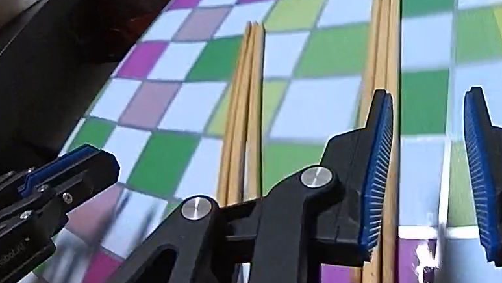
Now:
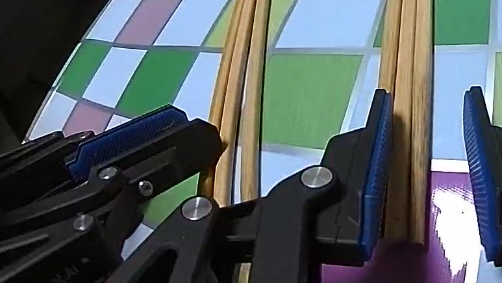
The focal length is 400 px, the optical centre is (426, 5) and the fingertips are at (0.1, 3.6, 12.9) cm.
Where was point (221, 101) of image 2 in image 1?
[226, 183]
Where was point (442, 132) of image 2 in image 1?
[408, 207]
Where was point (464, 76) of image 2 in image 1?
[425, 164]
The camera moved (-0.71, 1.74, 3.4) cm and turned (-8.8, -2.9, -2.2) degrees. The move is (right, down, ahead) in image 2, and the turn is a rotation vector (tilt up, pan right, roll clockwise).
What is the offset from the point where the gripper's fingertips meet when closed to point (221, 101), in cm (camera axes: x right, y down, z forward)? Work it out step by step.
In image 1: (226, 183)
Lens distortion: too large to triangulate
Depth by eye: about 15.4 cm
Right of the camera: about -8.9 cm
Down from the camera: about 4.1 cm
Offset = (right, down, depth) - fingertips = (-8.9, 4.1, 15.4) - (0.1, 3.6, 12.9) = (-9.0, 0.5, 2.5) cm
Is that point where the fingertips would close? no
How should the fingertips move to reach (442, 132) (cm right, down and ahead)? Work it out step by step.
In image 1: (408, 207)
Lens distortion: too large to triangulate
Depth by eye: about 12.8 cm
Right of the camera = (x - centre x) * depth / focal length = (442 - 426) * 12.8 / 400 = 0.5 cm
Down from the camera = (y - centre y) * depth / focal length = (132 - 5) * 12.8 / 400 = 4.1 cm
Offset = (right, down, depth) - fingertips = (0.5, 4.1, 12.8) - (0.1, 3.6, 12.9) = (0.4, 0.5, -0.1) cm
Is that point where the fingertips would close? yes
